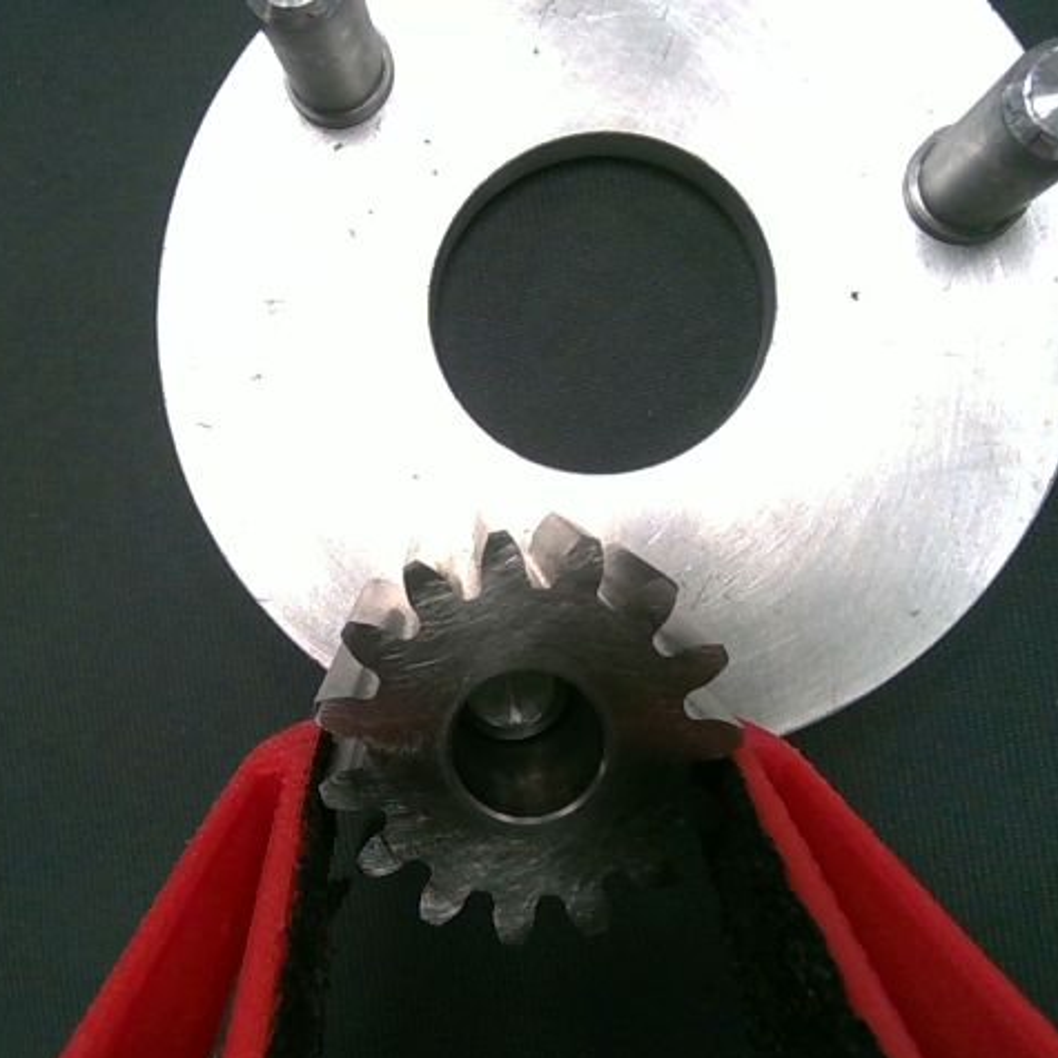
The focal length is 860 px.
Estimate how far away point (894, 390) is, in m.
0.12
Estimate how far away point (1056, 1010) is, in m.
0.13
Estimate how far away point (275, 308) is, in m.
0.13
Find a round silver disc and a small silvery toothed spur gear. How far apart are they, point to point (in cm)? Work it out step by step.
Round silver disc: pixel (876, 477), depth ≈ 12.1 cm
Small silvery toothed spur gear: pixel (520, 736), depth ≈ 8.9 cm
Gap in the image plane ≈ 6.1 cm
Depth gap = 12.1 − 8.9 = 3.2 cm
Total distance = √(gap in the image plane² + depth gap²) = √(6.1² + 3.2²) = 6.9 cm
